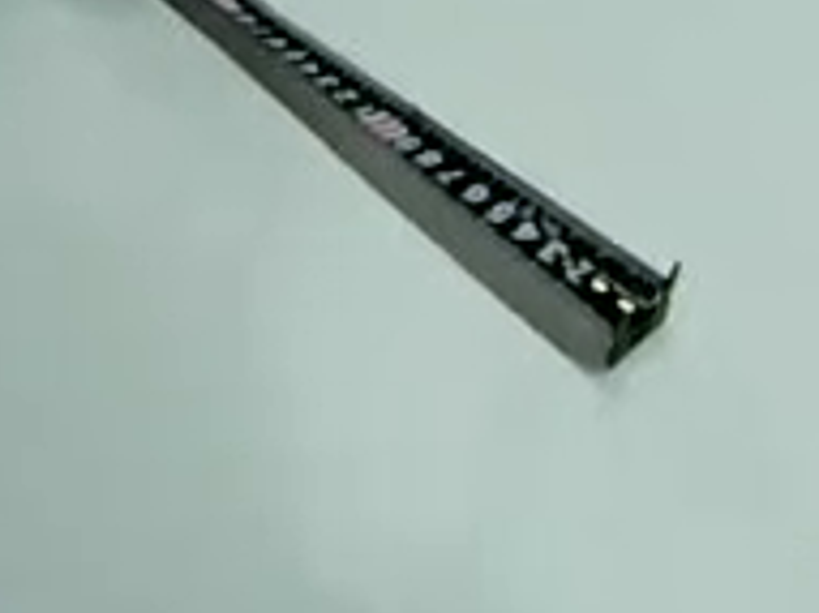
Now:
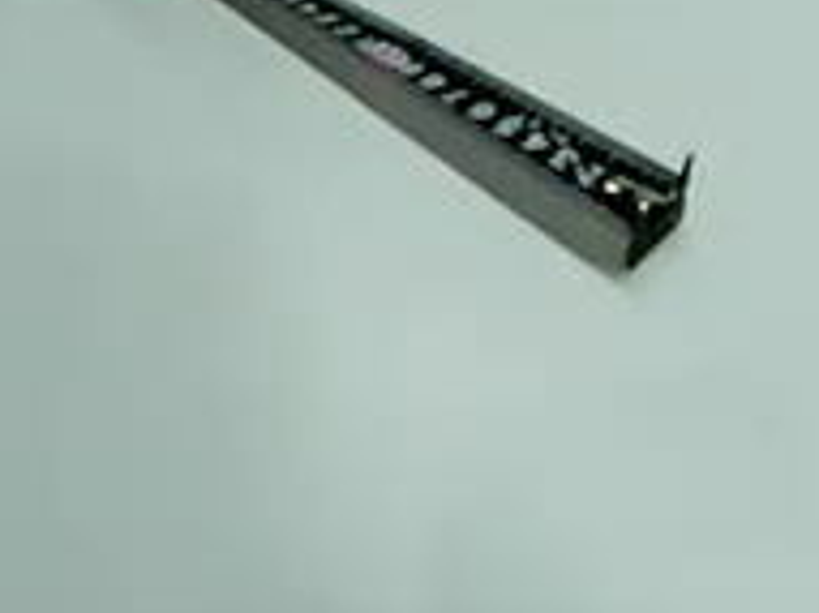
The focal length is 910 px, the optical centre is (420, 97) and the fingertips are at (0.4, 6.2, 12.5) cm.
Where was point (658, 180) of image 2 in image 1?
[644, 282]
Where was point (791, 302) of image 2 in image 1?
[765, 409]
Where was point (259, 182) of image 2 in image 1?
[251, 243]
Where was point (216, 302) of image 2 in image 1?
[201, 368]
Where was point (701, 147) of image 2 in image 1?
[685, 256]
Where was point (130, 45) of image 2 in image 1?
[132, 88]
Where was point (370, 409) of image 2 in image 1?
[347, 489]
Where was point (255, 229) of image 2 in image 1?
[243, 296]
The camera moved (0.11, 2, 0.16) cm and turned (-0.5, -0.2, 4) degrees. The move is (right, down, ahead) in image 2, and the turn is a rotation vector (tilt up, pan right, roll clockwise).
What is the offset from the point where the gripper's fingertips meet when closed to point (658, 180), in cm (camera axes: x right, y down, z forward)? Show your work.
Same point in image 1: (644, 282)
Lens distortion: small
Without the rotation = (644, 282) rotated by (0.5, 0.2, -4) degrees = (659, 258)
Parallax in y = 258 - 180 = 78 px
Pixels from centre = 258 - 97 = 161 px
Depth = (focal length * move down - pixels from centre * move ahead) / parallax = (910 * 2 - 161 * 0.16) / 78 = (1820 - 25.76) / 78 = 1794.24 / 78 = 23.0 cm
Right of the camera: about 6.2 cm
Down from the camera: about 2.2 cm
Offset = (right, down, depth) - fingertips = (6.2, 2.2, 23.0) - (0.4, 6.2, 12.5) = (5.8, -4.0, 10.5) cm
Is that point where the fingertips would close? no
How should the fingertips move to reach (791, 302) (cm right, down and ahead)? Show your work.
Same point in image 1: (765, 409)
Lens distortion: too large to triangulate
Estimated depth: about 20.2 cm
Right of the camera: about 8.9 cm
Down from the camera: about 4.9 cm
Offset = (right, down, depth) - fingertips = (8.9, 4.9, 20.2) - (0.4, 6.2, 12.5) = (8.5, -1.3, 7.7) cm
Is that point where the fingertips would close? no
